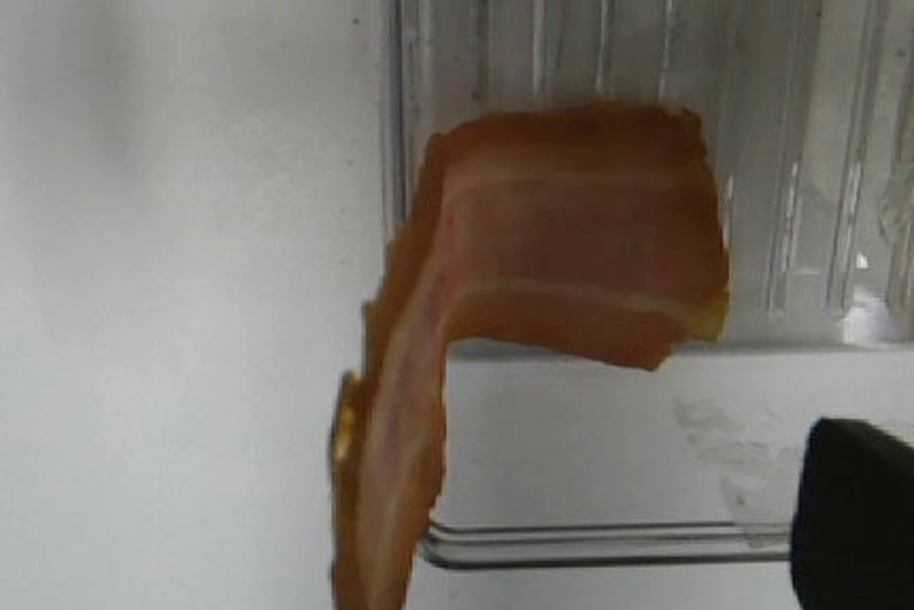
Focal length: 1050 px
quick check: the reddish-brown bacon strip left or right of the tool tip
right
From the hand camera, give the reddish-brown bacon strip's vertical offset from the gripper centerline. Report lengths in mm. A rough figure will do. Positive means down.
-6
